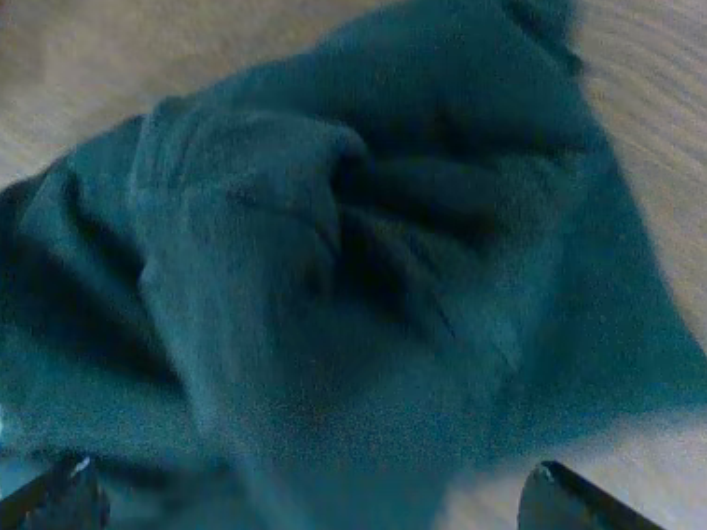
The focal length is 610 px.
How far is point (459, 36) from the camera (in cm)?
18.5
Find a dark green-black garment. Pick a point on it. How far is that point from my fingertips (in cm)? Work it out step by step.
Where the fingertips would meet: at (308, 491), depth ≈ 9.5 cm
Dark green-black garment: at (318, 286), depth ≈ 16.5 cm
Ahead = object depth - fingertip depth = 16.5 - 9.5 = 7.0 cm
Right of the fingertips ≈ 0.2 cm
Down from the fingertips ≈ -3.0 cm
Straight-line distance = √(ahead² + right² + down²) = √(7.0² + 0.2² + (-3.0)²) = 7.6 cm
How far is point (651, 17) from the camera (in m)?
0.229
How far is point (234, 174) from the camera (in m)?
0.161
